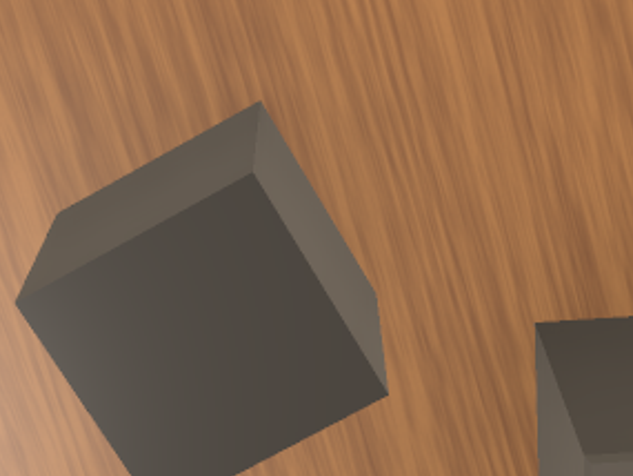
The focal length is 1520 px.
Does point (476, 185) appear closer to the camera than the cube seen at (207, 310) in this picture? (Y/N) N
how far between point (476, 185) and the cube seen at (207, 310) Just about 5.2 centimeters.
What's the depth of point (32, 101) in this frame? Maybe 22.1 centimeters.
